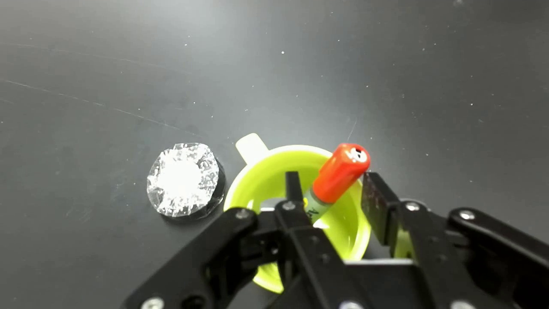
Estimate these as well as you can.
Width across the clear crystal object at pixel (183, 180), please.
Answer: The clear crystal object at pixel (183, 180) measures 69 millimetres across.
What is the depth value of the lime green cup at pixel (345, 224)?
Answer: The camera is separated from the lime green cup at pixel (345, 224) by 236 millimetres.
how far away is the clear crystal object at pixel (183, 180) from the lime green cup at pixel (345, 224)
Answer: The lime green cup at pixel (345, 224) and the clear crystal object at pixel (183, 180) are 148 millimetres apart.
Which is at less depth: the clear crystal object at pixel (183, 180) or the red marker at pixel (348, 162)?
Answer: In this photo, of the clear crystal object at pixel (183, 180) and the red marker at pixel (348, 162), the one closer to the camera is the red marker.
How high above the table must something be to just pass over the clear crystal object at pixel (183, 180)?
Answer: Measured up from the table, the highest point of the clear crystal object at pixel (183, 180) is at 22 millimetres.
